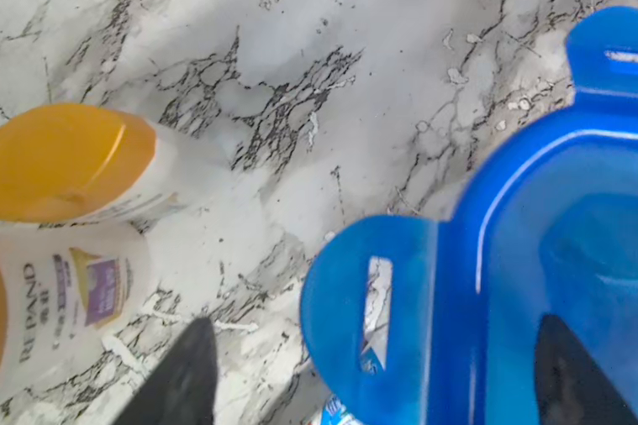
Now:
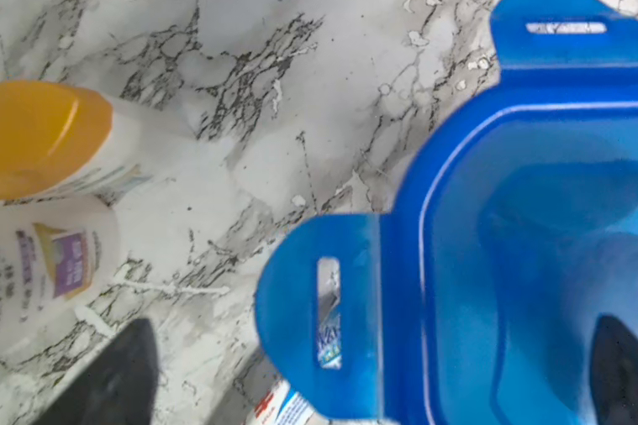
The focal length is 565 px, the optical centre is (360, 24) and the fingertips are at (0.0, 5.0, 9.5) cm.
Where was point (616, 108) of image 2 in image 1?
out of view
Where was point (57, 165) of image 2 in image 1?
[100, 190]
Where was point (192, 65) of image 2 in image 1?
[230, 94]
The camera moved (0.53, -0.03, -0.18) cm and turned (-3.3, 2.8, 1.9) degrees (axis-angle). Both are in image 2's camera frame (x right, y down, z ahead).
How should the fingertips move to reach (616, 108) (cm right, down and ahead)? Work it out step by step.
Match in image 1: out of view, so can't triangulate
Estimated depth ≈ 10.7 cm
Right of the camera = (x - centre x) * depth / focal length = (616 - 360) * 10.7 / 565 = 4.8 cm
Down from the camera = (y - centre y) * depth / focal length = (108 - 24) * 10.7 / 565 = 1.6 cm
Offset = (right, down, depth) - fingertips = (4.8, 1.6, 10.7) - (0.0, 5.0, 9.5) = (4.8, -3.4, 1.2) cm
Between the fingers? no
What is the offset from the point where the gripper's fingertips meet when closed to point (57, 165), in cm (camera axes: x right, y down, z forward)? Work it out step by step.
Match in image 1: (100, 190)
Lens distortion: small
Corrected for the turn = (100, 190) rotated by (3.3, -2.8, -1.9) degrees = (75, 168)
Shift in x = 75 - 57 = 18 px
Pixels from centre = 75 - 360 = -285 px
Depth = (focal length * move right - pixels from centre * move ahead) / shift = (565 * 0.53 - (-285) * (-0.18)) / 18 = (299.45 - 51.3) / 18 = 248.15 / 18 = 13.8 cm
Right of the camera ≈ -7.4 cm
Down from the camera ≈ 3.2 cm
Offset = (right, down, depth) - fingertips = (-7.4, 3.2, 13.8) - (0.0, 5.0, 9.5) = (-7.4, -1.8, 4.3) cm
Between the fingers? no
